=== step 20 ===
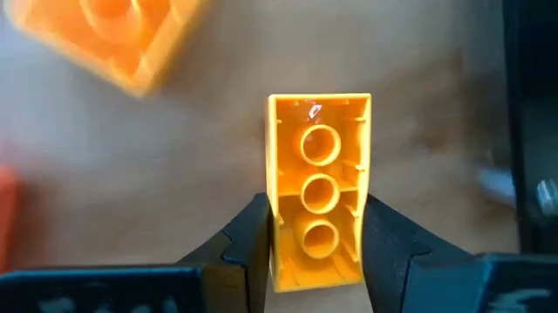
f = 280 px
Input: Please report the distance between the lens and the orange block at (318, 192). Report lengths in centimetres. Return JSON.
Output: {"value_cm": 9.4}
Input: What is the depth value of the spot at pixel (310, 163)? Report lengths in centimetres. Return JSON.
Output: {"value_cm": 9.0}
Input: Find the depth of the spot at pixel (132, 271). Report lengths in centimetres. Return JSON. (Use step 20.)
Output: {"value_cm": 3.6}
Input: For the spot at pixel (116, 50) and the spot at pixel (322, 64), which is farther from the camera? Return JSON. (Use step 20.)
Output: {"value": "spot at pixel (322, 64)"}
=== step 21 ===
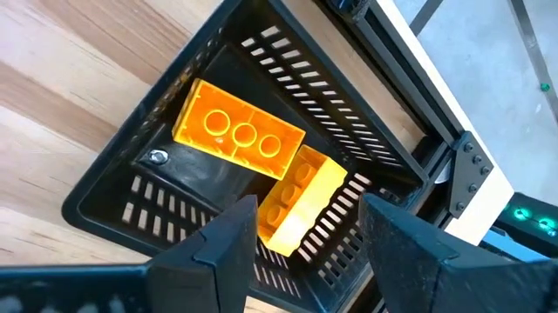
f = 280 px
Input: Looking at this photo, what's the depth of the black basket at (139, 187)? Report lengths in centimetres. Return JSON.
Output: {"value_cm": 14.2}
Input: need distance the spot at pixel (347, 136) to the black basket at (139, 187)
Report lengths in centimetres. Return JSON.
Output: {"value_cm": 12.2}
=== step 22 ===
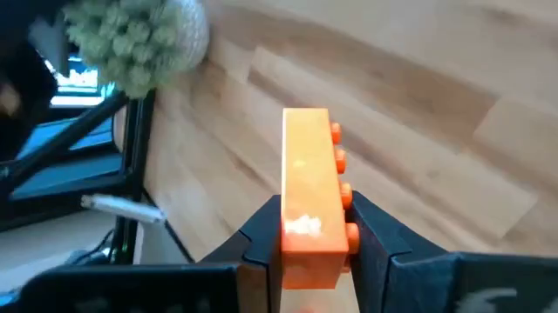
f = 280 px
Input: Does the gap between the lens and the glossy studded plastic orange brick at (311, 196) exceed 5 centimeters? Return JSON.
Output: {"value": true}
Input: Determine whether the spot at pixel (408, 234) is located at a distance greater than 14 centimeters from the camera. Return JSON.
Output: {"value": false}
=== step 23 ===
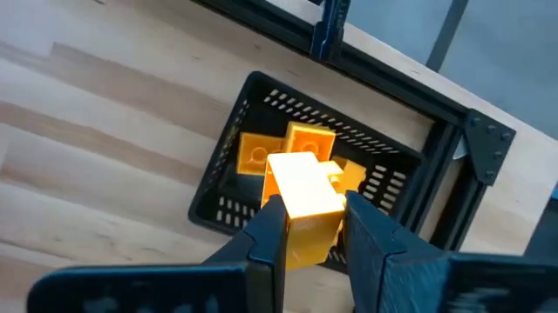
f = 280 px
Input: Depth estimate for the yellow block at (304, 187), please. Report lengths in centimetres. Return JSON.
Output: {"value_cm": 10.0}
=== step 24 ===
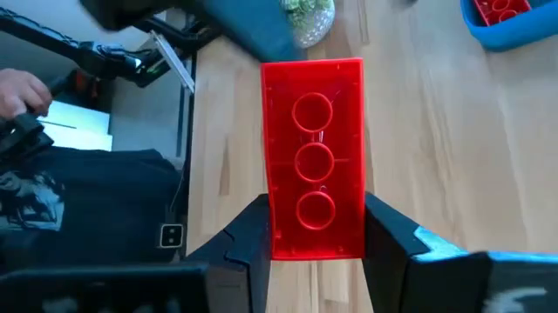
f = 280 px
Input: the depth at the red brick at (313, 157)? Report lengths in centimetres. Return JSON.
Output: {"value_cm": 9.0}
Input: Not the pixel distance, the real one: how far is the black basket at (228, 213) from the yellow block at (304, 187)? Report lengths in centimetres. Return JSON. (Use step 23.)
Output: {"value_cm": 13.4}
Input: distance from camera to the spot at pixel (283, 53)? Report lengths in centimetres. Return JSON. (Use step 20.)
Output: {"value_cm": 10.7}
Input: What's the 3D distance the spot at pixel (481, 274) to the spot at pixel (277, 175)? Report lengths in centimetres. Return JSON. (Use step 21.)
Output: {"value_cm": 12.2}
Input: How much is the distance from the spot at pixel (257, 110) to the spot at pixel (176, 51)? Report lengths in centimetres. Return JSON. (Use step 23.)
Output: {"value_cm": 8.0}
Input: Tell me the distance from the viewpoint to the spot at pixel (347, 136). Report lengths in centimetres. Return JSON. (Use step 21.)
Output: {"value_cm": 17.9}
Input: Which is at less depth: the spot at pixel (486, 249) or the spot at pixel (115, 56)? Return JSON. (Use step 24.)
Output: {"value": "spot at pixel (486, 249)"}
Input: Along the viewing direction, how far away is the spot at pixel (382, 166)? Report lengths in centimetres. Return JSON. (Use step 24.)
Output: {"value_cm": 33.7}
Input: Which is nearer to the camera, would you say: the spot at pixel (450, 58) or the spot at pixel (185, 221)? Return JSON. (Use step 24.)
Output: {"value": "spot at pixel (450, 58)"}
